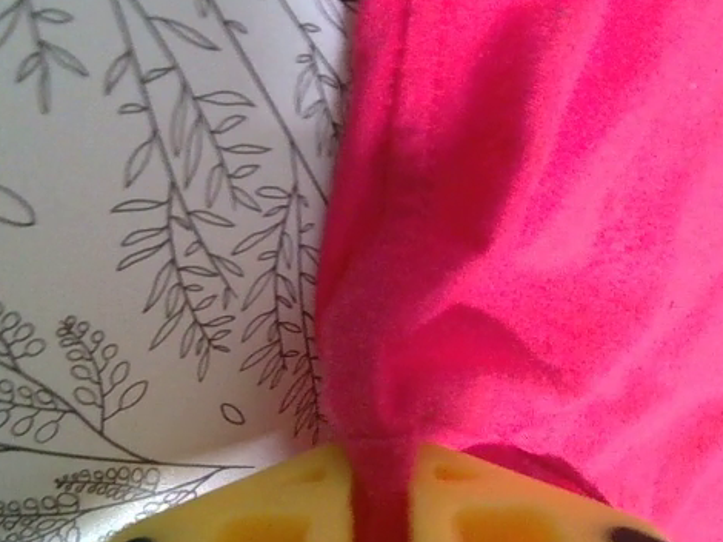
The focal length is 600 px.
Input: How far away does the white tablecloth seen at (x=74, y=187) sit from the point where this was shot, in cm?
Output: Approximately 7.6 centimetres.
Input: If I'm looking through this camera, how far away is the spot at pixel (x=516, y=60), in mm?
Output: Depth: 108 millimetres.
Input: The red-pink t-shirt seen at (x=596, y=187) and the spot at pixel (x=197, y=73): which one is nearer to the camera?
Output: The spot at pixel (x=197, y=73) is nearer.
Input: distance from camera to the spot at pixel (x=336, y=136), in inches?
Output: Estimated at 3.8 inches.
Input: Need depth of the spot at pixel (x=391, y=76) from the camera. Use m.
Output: The depth is 0.098 metres.
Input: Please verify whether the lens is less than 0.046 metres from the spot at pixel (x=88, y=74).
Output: No
